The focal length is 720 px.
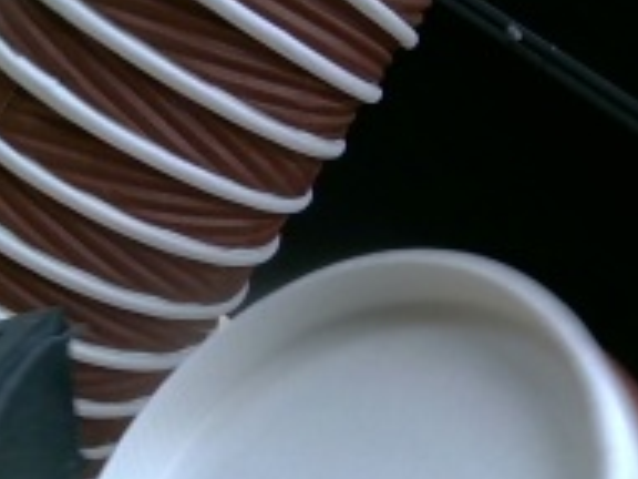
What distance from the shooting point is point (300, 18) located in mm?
134

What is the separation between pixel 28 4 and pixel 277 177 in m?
0.055

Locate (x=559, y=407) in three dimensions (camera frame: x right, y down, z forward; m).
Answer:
(0.034, 0.024, 0.100)

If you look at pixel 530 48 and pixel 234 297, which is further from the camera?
pixel 530 48

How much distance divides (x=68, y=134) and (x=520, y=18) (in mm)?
1069

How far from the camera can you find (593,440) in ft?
0.309

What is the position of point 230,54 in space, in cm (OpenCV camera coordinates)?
(-1.6, -3.3, 13.3)

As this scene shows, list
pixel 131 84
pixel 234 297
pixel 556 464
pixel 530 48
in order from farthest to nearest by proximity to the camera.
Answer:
1. pixel 530 48
2. pixel 234 297
3. pixel 131 84
4. pixel 556 464

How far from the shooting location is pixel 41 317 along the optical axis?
3.51 inches

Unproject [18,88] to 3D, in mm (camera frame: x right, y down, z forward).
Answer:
(-55, -27, 132)

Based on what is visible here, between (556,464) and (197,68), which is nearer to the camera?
(556,464)

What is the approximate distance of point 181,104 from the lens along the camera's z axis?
13.4cm

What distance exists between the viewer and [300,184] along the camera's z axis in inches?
6.11

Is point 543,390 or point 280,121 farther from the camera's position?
point 280,121

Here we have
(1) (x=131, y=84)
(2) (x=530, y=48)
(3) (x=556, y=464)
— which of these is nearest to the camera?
(3) (x=556, y=464)

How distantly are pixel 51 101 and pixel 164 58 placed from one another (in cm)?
2.2

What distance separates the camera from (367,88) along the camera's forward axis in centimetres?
14.9

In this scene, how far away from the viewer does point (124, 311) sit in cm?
14.7

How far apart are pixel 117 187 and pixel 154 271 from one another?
1.9 centimetres

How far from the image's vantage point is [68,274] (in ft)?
0.455

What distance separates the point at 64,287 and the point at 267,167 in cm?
4.6

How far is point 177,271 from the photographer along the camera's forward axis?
0.148 m
